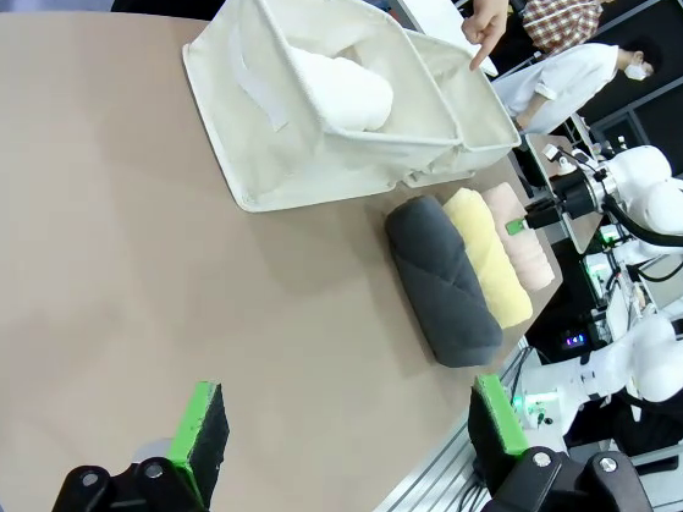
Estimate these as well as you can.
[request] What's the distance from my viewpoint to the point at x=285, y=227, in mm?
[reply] Around 461 millimeters.
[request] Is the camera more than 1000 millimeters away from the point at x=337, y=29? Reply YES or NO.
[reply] NO.
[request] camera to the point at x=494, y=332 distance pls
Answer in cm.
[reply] Approximately 50.6 centimeters.
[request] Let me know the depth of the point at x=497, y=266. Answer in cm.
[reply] It's about 64.1 centimeters away.
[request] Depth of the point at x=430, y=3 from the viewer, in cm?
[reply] It's 131.5 centimeters away.
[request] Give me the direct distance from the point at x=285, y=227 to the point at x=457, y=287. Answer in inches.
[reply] My estimate is 8.4 inches.
